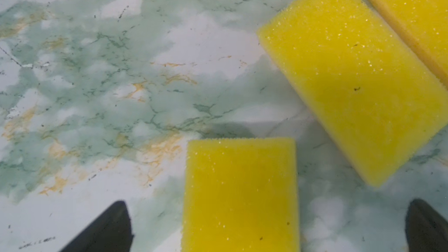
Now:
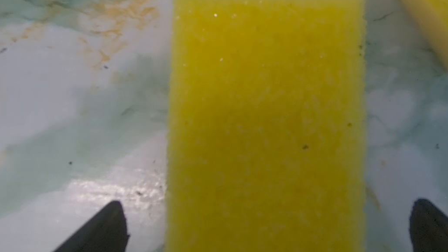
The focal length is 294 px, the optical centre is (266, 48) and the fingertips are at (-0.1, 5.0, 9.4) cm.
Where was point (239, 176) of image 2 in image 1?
out of view
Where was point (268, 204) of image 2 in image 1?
out of view
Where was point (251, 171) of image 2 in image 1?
out of view
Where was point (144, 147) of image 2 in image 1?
[170, 239]
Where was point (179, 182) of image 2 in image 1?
out of view
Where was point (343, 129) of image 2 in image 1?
[284, 226]
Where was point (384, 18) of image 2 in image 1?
[319, 146]
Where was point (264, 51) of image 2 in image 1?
[237, 176]
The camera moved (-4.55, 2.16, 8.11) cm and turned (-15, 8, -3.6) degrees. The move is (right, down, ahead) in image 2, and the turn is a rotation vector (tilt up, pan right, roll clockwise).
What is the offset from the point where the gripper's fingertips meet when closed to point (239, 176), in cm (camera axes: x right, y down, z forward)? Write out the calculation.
In image 1: out of view, so can't triangulate
Estimated depth ~ 10.3 cm
Right of the camera ~ -1.0 cm
Down from the camera ~ 4.2 cm
From the fingertips = (right, down, depth) - fingertips = (-1.0, 4.2, 10.3) - (-0.1, 5.0, 9.4) = (-0.9, -0.8, 0.9) cm
Between the fingers? maybe
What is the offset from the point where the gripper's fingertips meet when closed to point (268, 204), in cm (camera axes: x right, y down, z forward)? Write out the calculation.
In image 1: out of view, so can't triangulate
Estimated depth ~ 10.3 cm
Right of the camera ~ 0.1 cm
Down from the camera ~ 5.2 cm
From the fingertips = (right, down, depth) - fingertips = (0.1, 5.2, 10.3) - (-0.1, 5.0, 9.4) = (0.2, 0.2, 0.9) cm
Between the fingers? maybe
